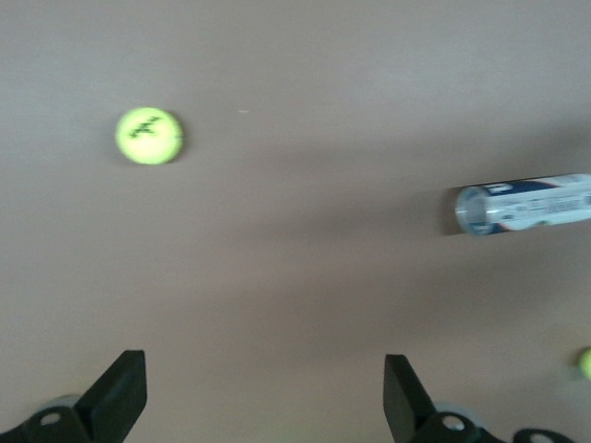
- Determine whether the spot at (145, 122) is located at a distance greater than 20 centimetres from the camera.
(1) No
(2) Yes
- 2
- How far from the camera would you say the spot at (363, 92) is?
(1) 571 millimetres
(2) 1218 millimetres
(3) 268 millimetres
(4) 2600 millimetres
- 1
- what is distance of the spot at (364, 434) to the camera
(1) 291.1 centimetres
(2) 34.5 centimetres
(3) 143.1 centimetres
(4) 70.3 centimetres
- 4
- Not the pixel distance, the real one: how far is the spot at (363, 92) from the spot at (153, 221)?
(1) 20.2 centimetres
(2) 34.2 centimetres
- 2
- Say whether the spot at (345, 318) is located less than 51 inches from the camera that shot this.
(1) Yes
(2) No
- 1
